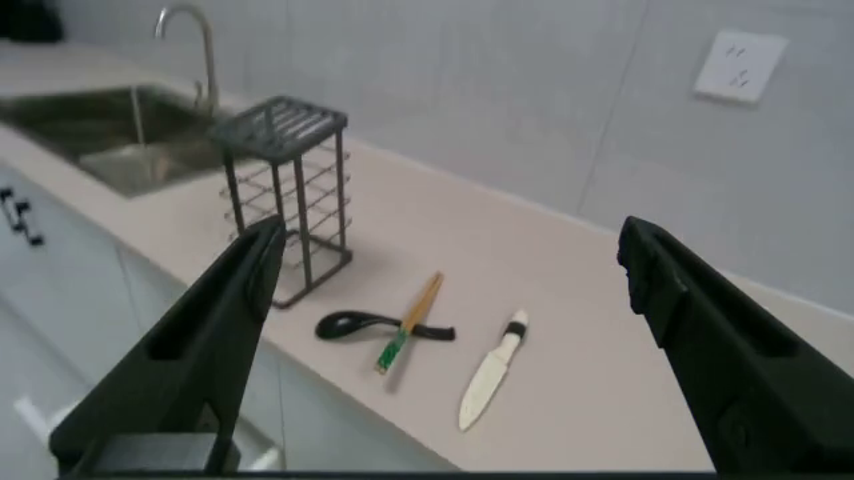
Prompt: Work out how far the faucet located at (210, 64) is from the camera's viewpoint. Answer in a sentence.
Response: Seen from the camera, the faucet located at (210, 64) lies at a depth of 106.8 cm.

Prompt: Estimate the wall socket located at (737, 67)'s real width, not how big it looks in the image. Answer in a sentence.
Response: Width-wise, the wall socket located at (737, 67) comes in at 9.6 cm.

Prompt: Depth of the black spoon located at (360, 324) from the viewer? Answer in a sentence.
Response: Seen from the camera, the black spoon located at (360, 324) lies at a depth of 50.3 cm.

